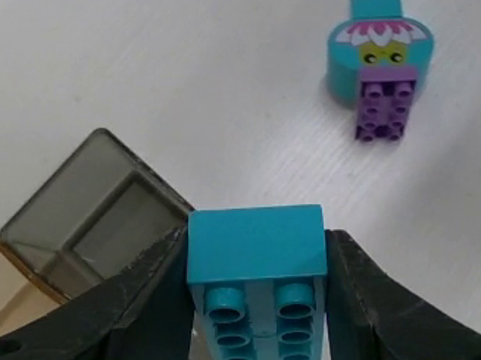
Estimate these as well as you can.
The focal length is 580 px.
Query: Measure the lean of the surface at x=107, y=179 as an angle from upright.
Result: 1 deg
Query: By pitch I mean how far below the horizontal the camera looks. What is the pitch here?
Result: 75 deg
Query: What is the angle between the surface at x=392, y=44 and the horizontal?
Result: 12 deg
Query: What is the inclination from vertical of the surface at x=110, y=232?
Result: 88 deg
